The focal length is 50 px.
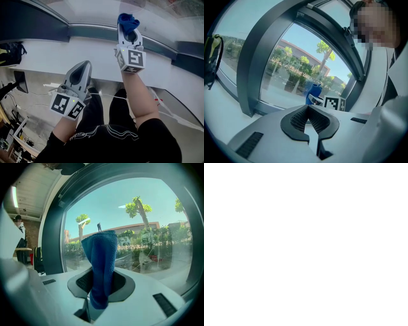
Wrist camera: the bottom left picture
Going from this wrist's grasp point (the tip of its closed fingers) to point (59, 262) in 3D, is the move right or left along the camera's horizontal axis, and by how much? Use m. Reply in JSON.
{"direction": "left", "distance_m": 0.274}

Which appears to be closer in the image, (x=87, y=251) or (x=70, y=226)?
(x=87, y=251)

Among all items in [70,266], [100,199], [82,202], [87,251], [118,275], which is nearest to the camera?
[118,275]

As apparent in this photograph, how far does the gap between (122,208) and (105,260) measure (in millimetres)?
179

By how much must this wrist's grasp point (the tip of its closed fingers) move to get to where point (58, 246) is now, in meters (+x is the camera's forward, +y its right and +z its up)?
(0.145, -0.277, 0.030)

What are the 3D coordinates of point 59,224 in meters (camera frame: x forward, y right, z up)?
(0.256, -0.300, 0.130)

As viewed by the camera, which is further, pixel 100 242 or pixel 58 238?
pixel 58 238

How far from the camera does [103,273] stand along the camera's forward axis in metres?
0.069

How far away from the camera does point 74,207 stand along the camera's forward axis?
250 millimetres

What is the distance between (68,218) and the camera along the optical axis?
27.7 cm

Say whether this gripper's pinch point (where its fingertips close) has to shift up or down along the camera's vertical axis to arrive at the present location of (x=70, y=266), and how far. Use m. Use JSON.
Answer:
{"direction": "down", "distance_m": 0.101}

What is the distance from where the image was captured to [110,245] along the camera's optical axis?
0.074 meters

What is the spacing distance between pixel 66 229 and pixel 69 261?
0.218 m

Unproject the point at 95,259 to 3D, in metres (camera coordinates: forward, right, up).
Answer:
(0.075, -0.010, -0.028)

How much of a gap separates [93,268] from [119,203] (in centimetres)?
21.5

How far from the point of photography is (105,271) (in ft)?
0.224

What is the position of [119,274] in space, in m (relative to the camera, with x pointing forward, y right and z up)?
(0.063, 0.026, -0.048)

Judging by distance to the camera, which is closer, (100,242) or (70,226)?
(100,242)

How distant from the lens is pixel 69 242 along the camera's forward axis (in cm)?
26.2

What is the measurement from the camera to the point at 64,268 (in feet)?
0.851

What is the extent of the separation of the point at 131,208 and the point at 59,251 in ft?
1.445

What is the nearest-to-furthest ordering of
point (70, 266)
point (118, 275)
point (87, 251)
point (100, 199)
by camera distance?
point (118, 275) → point (87, 251) → point (100, 199) → point (70, 266)

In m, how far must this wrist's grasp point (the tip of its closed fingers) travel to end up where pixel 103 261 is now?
0.043

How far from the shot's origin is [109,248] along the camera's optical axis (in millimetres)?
73

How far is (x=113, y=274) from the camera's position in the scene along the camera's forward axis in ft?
0.224

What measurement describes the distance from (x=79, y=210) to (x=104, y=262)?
0.295 meters
